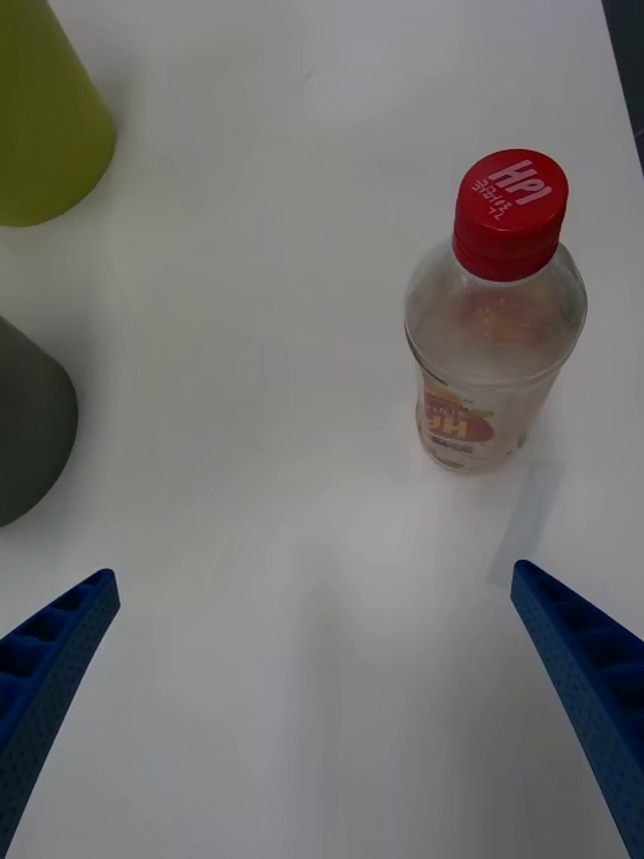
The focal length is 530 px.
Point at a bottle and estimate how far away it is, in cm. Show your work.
Location: (489, 326)
Edges: (416, 269), (572, 350)
Apparent span = sqrt((572 - 416)^2 + (350 - 269)^2) = 176 px
Real span: about 6.5 cm
Distance from the camera = focal length * real span / apparent span = 530 * 6.5 / 176 = 19.6 cm
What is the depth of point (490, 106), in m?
0.412
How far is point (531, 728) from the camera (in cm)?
28.8
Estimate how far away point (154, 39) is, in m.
0.519
